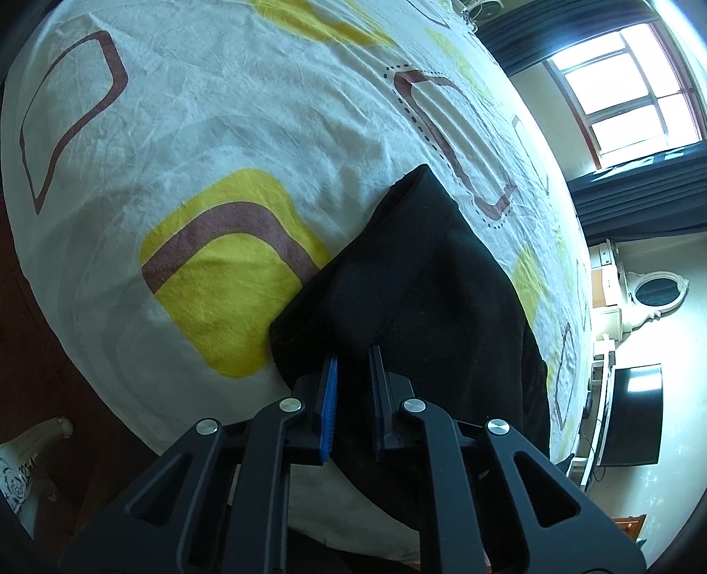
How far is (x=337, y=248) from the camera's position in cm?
14.5

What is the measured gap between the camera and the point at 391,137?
19.1 centimetres

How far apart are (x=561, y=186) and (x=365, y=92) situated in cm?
122.1

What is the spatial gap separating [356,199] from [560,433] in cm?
68.8

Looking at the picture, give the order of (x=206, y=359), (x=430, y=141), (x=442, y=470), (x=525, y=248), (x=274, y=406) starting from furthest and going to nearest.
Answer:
(x=525, y=248) > (x=430, y=141) > (x=206, y=359) > (x=274, y=406) > (x=442, y=470)

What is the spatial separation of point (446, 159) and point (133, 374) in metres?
0.295

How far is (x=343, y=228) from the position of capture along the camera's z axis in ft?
0.490

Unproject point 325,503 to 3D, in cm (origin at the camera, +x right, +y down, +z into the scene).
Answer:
(-1.7, 13.2, 12.4)

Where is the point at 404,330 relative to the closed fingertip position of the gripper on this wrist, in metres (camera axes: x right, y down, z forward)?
(0.030, -0.008, 0.022)

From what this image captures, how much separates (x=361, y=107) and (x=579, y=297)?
3.149ft

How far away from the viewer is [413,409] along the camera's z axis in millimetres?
73

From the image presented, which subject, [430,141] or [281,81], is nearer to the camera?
[281,81]

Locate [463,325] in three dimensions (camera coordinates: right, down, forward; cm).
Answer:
(7.6, 2.8, 17.4)

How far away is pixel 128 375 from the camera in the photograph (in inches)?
3.21

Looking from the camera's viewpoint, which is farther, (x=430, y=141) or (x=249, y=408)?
(x=430, y=141)

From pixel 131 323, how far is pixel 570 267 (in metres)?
0.934

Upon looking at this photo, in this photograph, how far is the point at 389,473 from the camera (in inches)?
4.92

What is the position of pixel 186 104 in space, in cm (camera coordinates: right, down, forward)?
(-8.9, -9.6, 10.1)

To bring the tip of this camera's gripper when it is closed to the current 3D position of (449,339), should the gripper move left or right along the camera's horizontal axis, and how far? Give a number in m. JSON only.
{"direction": "right", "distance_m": 0.063}

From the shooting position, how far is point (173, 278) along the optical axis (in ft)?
0.314

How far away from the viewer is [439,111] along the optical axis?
10.26 inches

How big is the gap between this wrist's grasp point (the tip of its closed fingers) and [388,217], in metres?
0.078

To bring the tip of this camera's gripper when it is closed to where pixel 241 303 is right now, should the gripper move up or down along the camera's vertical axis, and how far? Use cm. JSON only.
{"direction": "up", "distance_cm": 2.6}

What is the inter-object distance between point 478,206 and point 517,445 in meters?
0.260

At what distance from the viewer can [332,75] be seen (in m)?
0.168

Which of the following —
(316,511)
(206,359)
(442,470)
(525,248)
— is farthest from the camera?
(525,248)
